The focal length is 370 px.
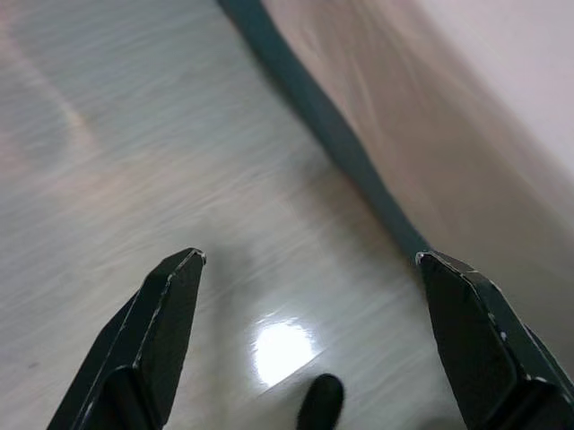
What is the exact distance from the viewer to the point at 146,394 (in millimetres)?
69

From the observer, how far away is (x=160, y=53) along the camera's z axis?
2.826ft

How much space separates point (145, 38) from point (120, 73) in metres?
0.10

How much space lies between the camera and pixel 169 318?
0.261ft

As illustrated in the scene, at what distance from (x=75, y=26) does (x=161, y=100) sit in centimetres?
28.2

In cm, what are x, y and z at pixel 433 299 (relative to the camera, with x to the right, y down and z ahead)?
(4.0, 2.4, 10.2)

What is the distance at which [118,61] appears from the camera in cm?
85.2

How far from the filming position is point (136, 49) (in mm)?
860

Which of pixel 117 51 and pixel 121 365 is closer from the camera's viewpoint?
pixel 121 365

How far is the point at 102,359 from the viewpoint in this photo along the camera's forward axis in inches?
2.67

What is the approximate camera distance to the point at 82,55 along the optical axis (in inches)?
33.41

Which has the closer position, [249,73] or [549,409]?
[549,409]

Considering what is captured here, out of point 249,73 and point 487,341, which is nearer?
point 487,341

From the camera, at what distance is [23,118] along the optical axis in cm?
81.1

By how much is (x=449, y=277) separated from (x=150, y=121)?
2.773 feet

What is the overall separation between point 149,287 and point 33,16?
1.06 metres

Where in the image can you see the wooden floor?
(135,179)

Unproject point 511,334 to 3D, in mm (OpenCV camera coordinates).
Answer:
(44, 24, 72)
